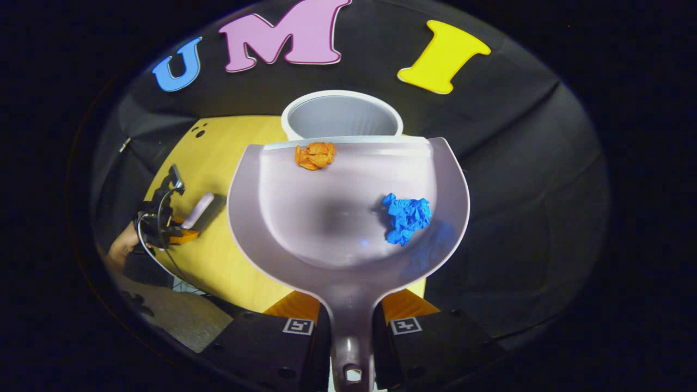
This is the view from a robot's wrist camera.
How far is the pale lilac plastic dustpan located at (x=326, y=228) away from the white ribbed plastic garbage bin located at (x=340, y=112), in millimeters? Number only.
354
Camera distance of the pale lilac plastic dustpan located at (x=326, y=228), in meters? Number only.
0.160
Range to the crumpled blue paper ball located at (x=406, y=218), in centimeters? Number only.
15.0
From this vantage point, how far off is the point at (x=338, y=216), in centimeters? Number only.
16.3
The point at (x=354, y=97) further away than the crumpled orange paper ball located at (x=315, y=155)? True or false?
True.
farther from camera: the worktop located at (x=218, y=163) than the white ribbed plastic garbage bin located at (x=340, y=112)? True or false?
True.
